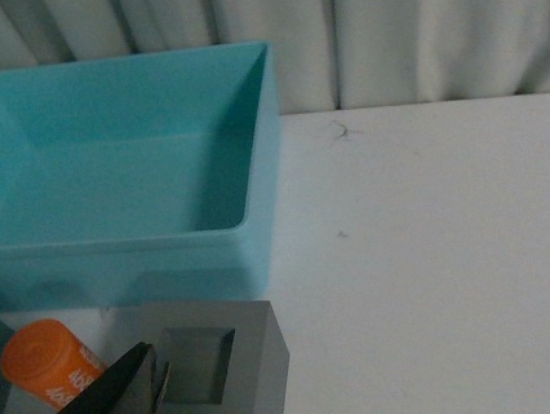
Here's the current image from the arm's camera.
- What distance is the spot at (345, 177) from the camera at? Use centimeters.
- That's 49.9 centimeters.
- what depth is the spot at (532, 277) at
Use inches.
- About 15.6 inches.
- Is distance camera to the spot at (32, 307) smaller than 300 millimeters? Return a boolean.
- False
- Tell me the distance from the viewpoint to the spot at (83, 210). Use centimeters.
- Its depth is about 53.5 centimeters.
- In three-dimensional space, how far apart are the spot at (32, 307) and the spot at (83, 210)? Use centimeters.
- Looks like 11.7 centimeters.
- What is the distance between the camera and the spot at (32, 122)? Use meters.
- 0.588 meters, roughly.
